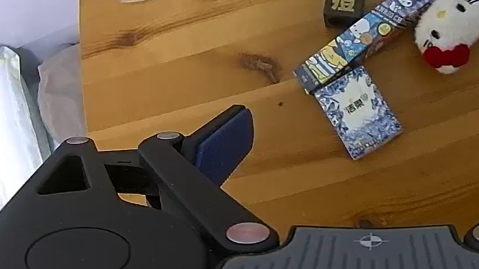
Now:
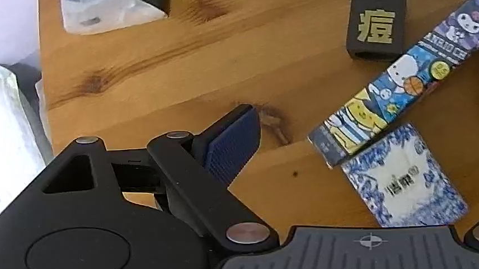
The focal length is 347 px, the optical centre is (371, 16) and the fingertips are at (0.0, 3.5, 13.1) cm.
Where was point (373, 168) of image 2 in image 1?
[337, 94]
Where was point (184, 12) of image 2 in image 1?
out of view
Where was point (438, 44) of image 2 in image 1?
[384, 12]
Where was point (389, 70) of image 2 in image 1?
[351, 28]
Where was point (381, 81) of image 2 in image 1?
[345, 35]
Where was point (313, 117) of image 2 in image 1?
[297, 61]
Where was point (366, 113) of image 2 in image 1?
[334, 55]
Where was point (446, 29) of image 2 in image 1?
[390, 3]
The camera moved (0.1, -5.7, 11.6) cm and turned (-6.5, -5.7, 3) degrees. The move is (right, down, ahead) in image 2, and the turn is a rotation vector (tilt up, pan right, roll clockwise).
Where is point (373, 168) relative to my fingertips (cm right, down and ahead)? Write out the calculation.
Match in image 1: (337, 94)
Lens distortion: large, but it mostly cancels out here
Corrected for the turn = (337, 94) rotated by (6.5, 5.7, -3) degrees = (375, 54)
Shift in y = 54 - 168 = -114 px
Pixels from centre = 54 - 16 = 38 px
Depth = (focal length * move down - pixels from centre * move ahead) / shift = (347 * (-5.7) - 38 * 11.6) / (-114) = (-1977.9 - 440.8) / (-114) = -2418.7 / (-114) = 21.2 cm
Right of the camera: about 0.1 cm
Down from the camera: about 10.0 cm
From the fingertips = (right, down, depth) - fingertips = (0.1, 10.0, 21.2) - (0.0, 3.5, 13.1) = (0.1, 6.5, 8.1) cm
Is that point where the fingertips would close? no
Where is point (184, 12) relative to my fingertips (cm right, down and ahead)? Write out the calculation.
Match in image 1: out of view, so can't triangulate
Estimated depth: about 24.9 cm
Right of the camera: about -15.0 cm
Down from the camera: about -0.4 cm
From the fingertips = (right, down, depth) - fingertips = (-15.0, -0.4, 24.9) - (0.0, 3.5, 13.1) = (-15.0, -3.9, 11.8) cm
Is that point where the fingertips would close? no
